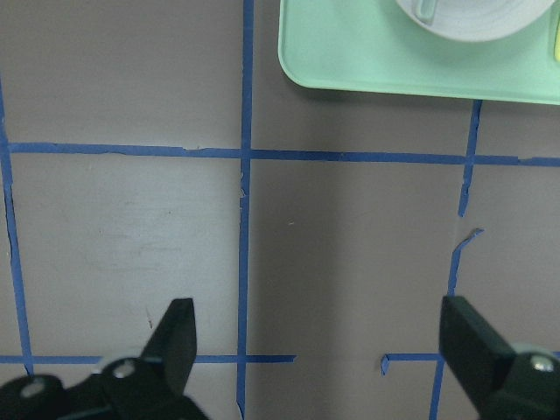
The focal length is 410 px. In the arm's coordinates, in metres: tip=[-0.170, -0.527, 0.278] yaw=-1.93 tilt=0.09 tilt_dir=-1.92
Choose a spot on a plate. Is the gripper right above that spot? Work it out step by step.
Plate: at (469, 21)
Going straight down, the gripper lands at: (280, 192)
Error right in the picture ≈ 0.184 m
Error up in the picture ≈ 0.163 m
Picture right, in the arm's axes = (cos(yaw), sin(yaw)) = (cos(-1.93), sin(-1.93)) = (-0.352, -0.936)
Picture up, in the arm's axes = (-sin(yaw), cos(yaw)) = (0.936, -0.352)
Move = error right · picture right + error up · picture up = 0.184 · (-0.352, -0.936) + 0.163 · (0.936, -0.352) = (0.088, -0.230) m
Goal = tip + move = (-0.170, -0.527) + (0.088, -0.230) = (-0.082, -0.757) m
Length of the move = √(0.088² + (-0.230)²) = 0.246 m
Lined up (within 0.02 m)? 0.246 ≥ 0.02, so no
